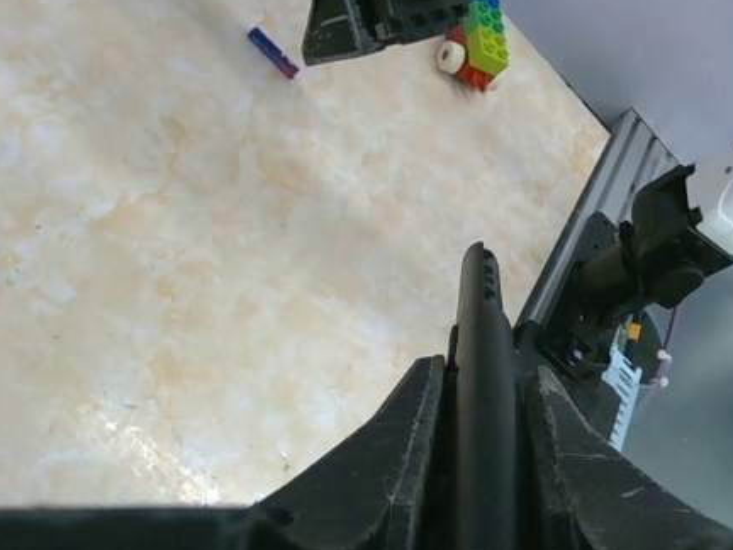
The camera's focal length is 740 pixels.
Between the surface at (396, 213) and the surface at (197, 326), the one more in the foreground is the surface at (197, 326).
Of the surface at (382, 477) and the blue-purple battery at pixel (274, 53), nearest the camera position is the surface at (382, 477).
Comparing the surface at (577, 442) with the surface at (70, 9), the object at greater depth is the surface at (70, 9).
The range from the camera to the surface at (165, 270) is 44.9 centimetres.
The camera is separated from the surface at (9, 97) by 44.5 centimetres.
Taking depth into account, the surface at (382, 477) and the blue-purple battery at pixel (274, 53) are 51.2 centimetres apart.
